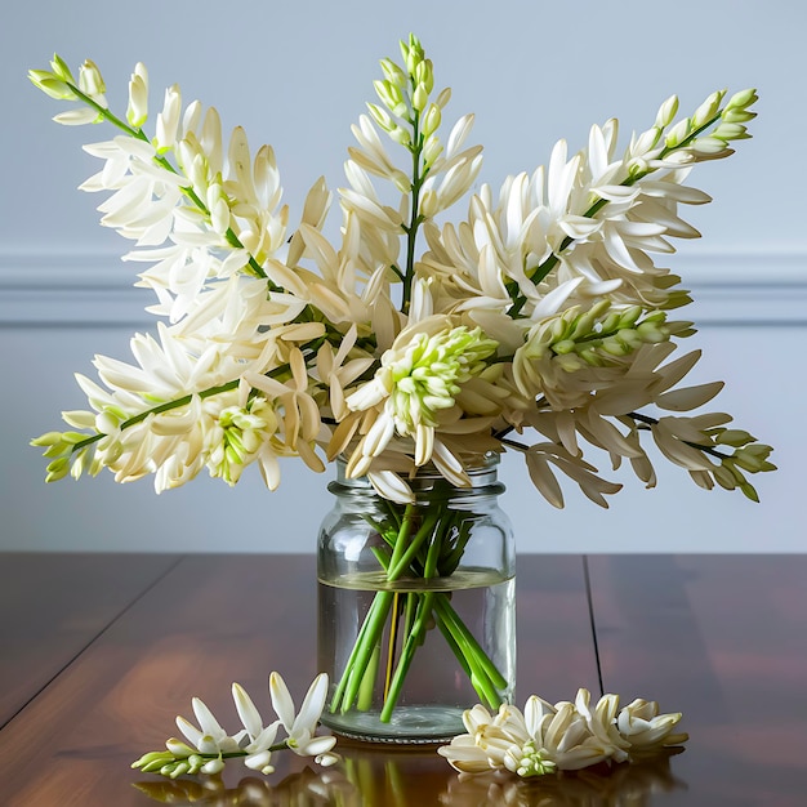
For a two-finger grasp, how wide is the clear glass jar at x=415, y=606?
The clear glass jar at x=415, y=606: about 96 millimeters.

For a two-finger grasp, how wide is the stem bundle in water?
The stem bundle in water: about 76 millimeters.

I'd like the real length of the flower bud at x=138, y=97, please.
30 millimeters or so.

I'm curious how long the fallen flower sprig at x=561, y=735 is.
About 115 millimeters.

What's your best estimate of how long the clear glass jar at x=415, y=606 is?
close to 135 millimeters

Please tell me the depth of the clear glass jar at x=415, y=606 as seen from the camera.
It's 903 millimeters away.

